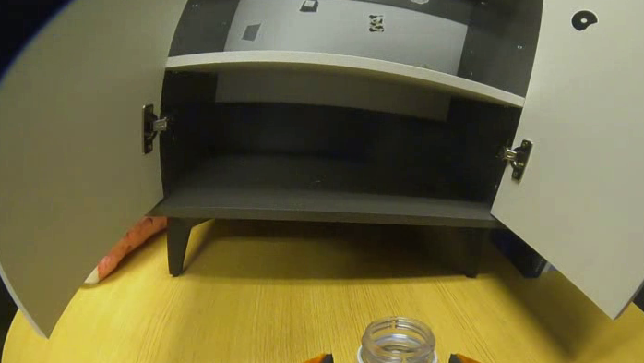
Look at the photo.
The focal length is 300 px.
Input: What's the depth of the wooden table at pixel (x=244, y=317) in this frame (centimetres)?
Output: 29.4 cm
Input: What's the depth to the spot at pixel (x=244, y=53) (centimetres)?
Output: 28.5 cm
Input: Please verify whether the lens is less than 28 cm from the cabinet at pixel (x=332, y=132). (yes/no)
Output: no
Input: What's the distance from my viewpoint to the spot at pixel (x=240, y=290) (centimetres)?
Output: 33.7 cm
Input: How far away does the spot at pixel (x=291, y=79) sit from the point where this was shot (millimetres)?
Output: 507 mm
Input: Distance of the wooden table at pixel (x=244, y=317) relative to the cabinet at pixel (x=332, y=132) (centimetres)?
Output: 37.7 cm
